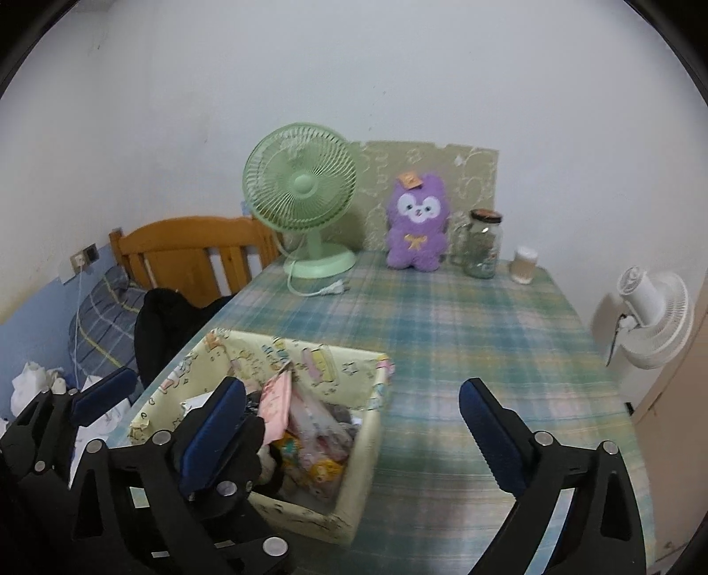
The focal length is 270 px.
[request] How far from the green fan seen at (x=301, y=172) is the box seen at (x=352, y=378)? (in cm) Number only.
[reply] 36.1
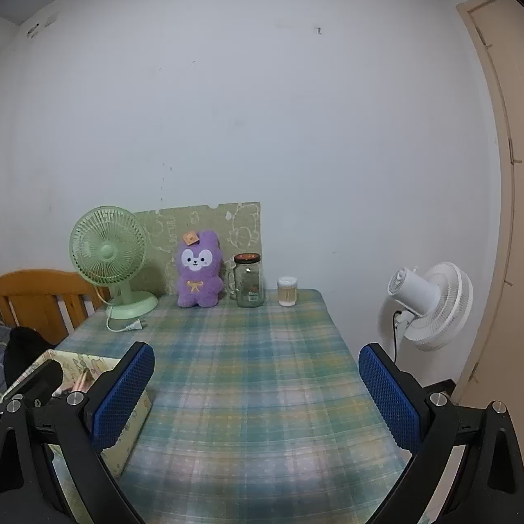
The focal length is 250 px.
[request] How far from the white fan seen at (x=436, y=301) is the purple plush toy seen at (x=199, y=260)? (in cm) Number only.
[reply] 70.5
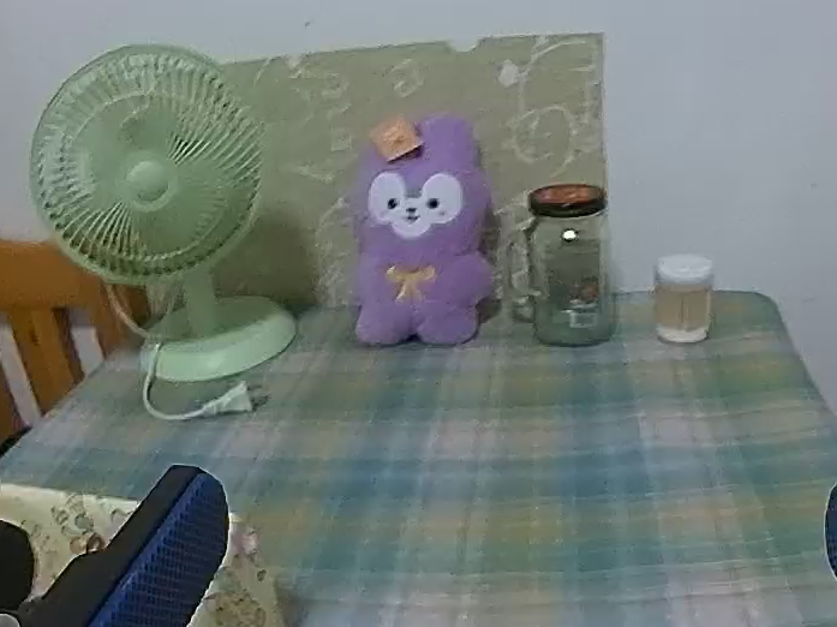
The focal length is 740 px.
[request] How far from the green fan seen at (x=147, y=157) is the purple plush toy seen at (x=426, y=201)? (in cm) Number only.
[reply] 26.4
